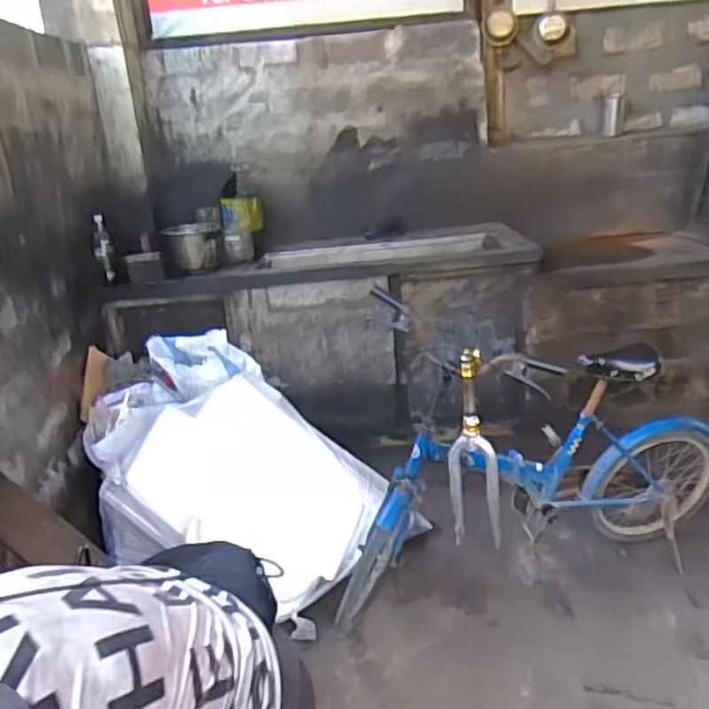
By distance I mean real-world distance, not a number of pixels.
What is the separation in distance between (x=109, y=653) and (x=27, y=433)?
156.7 cm

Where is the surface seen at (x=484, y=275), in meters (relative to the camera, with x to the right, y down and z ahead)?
(0.557, -0.337, 2.882)

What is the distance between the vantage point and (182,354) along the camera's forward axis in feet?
8.864

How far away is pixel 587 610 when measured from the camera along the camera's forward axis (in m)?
2.107

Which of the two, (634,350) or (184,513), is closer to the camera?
(634,350)

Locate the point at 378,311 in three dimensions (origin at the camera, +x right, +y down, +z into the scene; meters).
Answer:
(0.103, -0.186, 2.897)

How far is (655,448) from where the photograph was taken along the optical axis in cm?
220.7

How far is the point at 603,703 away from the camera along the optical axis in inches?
69.26

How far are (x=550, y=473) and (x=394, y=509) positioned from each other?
0.545 metres

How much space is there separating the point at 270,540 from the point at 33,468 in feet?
2.555

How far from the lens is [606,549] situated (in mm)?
2304

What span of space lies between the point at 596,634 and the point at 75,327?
6.872ft

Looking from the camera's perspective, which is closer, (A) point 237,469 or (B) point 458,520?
(B) point 458,520

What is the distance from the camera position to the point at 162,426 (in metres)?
2.149

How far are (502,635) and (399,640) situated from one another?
31.1cm

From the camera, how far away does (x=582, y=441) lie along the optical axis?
2125mm

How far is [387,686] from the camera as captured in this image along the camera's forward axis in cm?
187.8

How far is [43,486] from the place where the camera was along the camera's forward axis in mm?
2123

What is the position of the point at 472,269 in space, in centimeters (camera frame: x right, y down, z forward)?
(50.5, -36.2, 286.6)

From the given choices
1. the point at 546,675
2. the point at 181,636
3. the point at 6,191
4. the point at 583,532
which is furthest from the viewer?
the point at 583,532

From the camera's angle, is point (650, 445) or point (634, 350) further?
point (650, 445)

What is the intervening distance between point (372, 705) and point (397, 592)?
0.454m

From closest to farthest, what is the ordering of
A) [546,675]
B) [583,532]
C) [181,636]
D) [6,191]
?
[181,636], [546,675], [6,191], [583,532]
